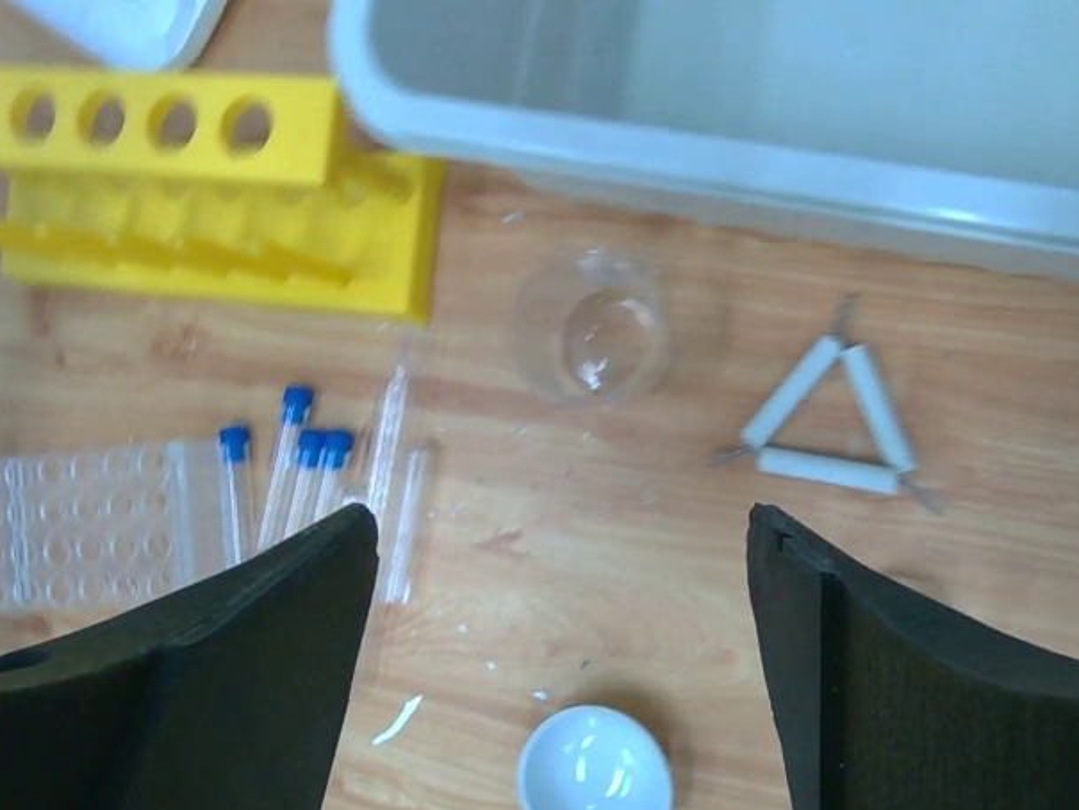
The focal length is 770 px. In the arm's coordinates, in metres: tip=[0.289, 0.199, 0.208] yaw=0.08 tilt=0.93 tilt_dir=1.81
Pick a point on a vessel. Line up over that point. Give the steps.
Vessel: pixel (591, 325)
Spot straight below the gripper: (668, 490)
Offset right in the picture ≈ -0.034 m
Offset up in the picture ≈ 0.073 m
Picture right, in the arm's axes = (cos(yaw), sin(yaw)) = (cos(0.08), sin(0.08)) = (0.997, 0.080)
Picture up, in the arm's axes = (-sin(yaw), cos(yaw)) = (-0.080, 0.997)
Move = offset right × picture right + offset up × picture up = -0.034 × (0.997, 0.080) + 0.073 × (-0.080, 0.997) = (-0.040, 0.070) m
New position = tip + move = (0.289, 0.199) + (-0.040, 0.070) = (0.249, 0.269) m
Length of the move = √((-0.040)² + 0.070²) = 0.081 m
Lined up before the move (within 0.02 m)? 0.081 ≥ 0.02, so no
